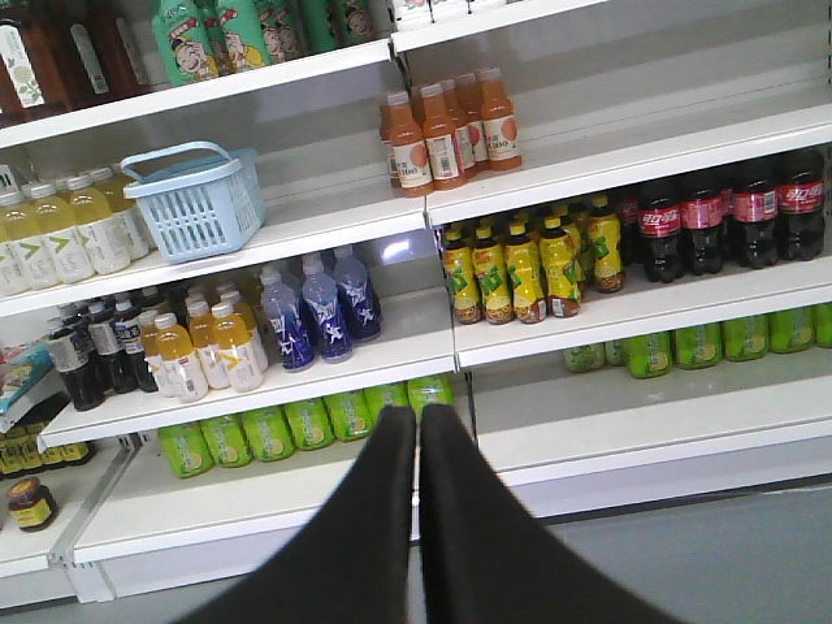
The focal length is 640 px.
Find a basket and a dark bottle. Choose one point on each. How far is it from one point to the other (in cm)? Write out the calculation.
Basket: at (200, 204), depth ≈ 113.2 cm
Dark bottle: at (659, 221), depth ≈ 128.2 cm
Difference across the image ≈ 86.1 cm
Depth difference = 128.2 − 113.2 = 15.0 cm
Distance = √(difference across the image² + depth difference²) = √(86.1² + 15.0²) = 87.4 cm
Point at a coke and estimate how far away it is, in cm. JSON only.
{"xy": [700, 189], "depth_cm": 127.7}
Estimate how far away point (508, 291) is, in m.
1.312
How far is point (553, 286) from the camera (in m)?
1.272
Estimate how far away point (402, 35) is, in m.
1.038
